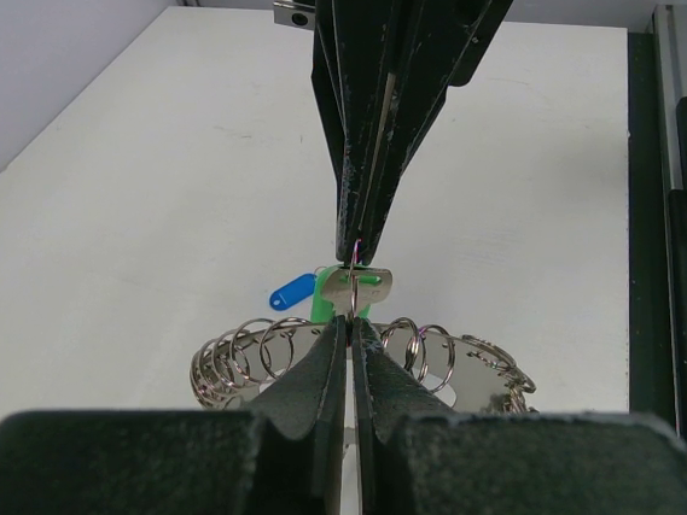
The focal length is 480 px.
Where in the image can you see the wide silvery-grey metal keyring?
(484, 381)

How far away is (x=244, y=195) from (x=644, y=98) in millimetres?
459

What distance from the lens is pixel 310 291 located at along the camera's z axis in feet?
1.369

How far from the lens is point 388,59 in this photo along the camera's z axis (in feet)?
0.427

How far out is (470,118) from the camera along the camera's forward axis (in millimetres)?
535

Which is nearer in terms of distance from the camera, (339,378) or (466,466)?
(466,466)

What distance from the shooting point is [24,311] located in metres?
0.449

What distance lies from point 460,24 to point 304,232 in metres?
0.348

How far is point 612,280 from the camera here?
388 mm

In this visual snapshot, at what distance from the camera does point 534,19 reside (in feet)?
2.254

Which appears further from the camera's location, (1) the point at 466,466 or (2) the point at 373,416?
(2) the point at 373,416

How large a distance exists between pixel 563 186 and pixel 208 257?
352 millimetres

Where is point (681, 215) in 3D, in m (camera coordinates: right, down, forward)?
(0.303, -0.038, 0.416)

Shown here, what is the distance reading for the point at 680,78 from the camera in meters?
0.531

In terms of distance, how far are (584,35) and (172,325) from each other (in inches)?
23.93

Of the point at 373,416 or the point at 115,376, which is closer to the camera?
the point at 373,416

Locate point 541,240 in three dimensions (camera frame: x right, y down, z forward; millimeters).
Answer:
(178, -15, 422)

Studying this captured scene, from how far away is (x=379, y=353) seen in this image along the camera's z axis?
0.362 feet
